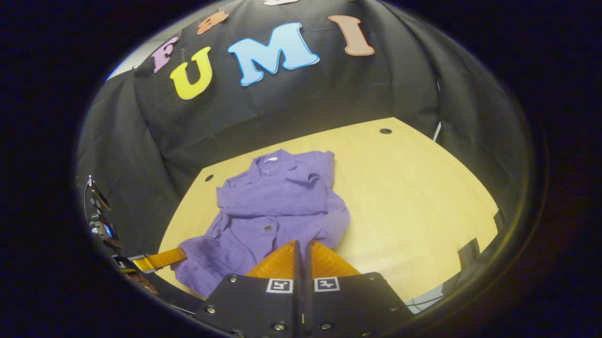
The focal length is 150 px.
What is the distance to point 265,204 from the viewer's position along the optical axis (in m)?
0.371

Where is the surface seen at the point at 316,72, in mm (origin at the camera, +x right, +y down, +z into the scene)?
(58, -472, 493)

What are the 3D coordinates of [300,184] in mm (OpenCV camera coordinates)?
(-5, 34, 382)

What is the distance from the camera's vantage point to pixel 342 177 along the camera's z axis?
1.423ft

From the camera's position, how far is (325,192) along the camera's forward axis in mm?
348

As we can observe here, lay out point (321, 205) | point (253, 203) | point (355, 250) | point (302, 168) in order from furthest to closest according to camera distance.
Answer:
point (302, 168) → point (253, 203) → point (321, 205) → point (355, 250)

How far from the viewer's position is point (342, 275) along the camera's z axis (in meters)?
0.076

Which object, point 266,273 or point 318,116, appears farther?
point 318,116

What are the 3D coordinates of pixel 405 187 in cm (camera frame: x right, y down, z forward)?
(27.3, 4.4, 33.4)

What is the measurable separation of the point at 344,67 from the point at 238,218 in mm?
750

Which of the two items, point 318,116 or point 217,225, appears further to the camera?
point 318,116

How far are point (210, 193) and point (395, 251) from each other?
65.3 centimetres

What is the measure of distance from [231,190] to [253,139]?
358 millimetres

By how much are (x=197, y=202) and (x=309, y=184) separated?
1.611 feet

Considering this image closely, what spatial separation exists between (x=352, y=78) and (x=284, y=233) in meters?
0.703

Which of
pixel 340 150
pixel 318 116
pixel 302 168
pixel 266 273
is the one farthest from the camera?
pixel 318 116

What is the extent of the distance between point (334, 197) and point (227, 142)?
653mm

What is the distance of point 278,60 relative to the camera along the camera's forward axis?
44.8 cm

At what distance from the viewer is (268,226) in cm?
32.7

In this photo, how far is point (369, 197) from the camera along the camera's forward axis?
1.142 feet

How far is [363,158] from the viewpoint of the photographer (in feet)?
1.573

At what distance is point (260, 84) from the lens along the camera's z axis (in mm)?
530

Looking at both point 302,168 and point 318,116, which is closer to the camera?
point 302,168
